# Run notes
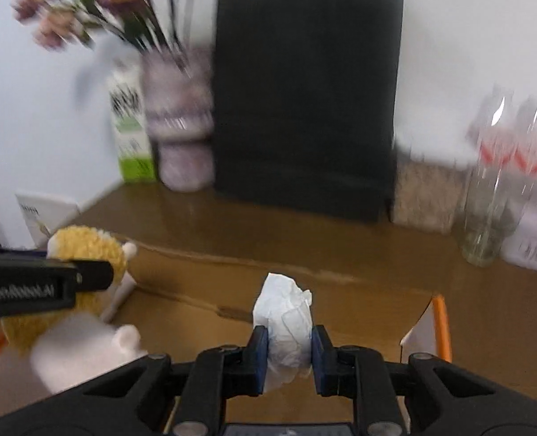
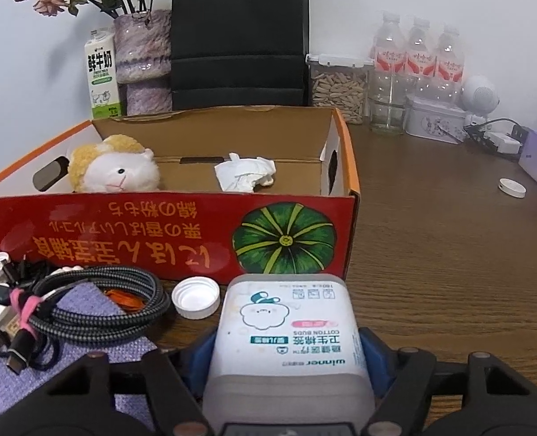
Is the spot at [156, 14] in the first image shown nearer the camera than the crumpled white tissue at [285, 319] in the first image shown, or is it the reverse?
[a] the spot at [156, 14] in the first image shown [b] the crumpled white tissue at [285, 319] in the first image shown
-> b
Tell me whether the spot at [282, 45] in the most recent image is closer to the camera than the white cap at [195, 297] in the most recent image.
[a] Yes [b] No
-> b
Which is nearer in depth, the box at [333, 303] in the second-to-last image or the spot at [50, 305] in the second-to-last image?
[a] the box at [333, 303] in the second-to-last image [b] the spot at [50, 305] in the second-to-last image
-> b
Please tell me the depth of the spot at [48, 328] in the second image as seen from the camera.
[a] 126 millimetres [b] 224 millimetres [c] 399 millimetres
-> a
